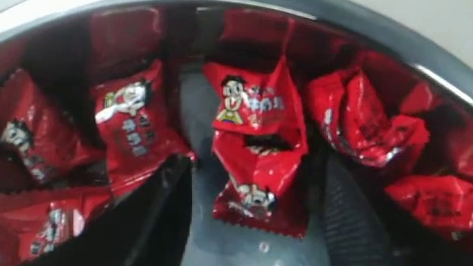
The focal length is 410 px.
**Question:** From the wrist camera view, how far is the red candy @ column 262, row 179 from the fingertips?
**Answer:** That's about 5 mm.

